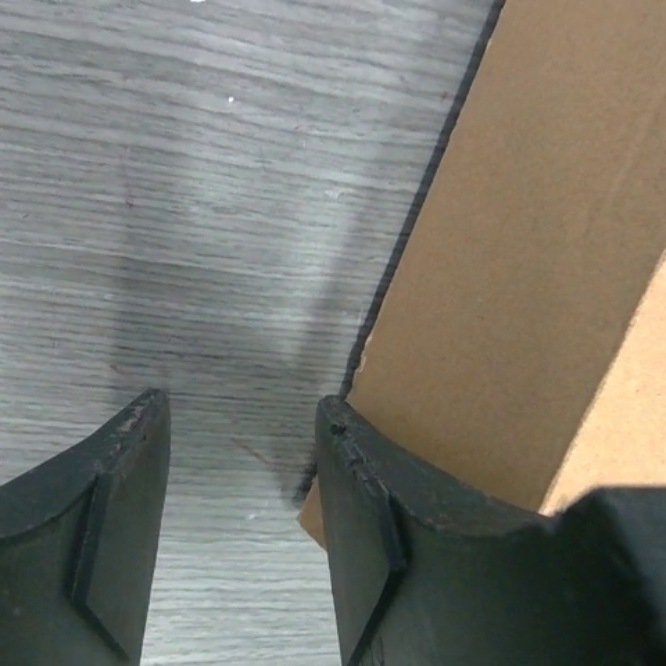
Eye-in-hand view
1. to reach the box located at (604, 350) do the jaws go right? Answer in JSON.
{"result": true}
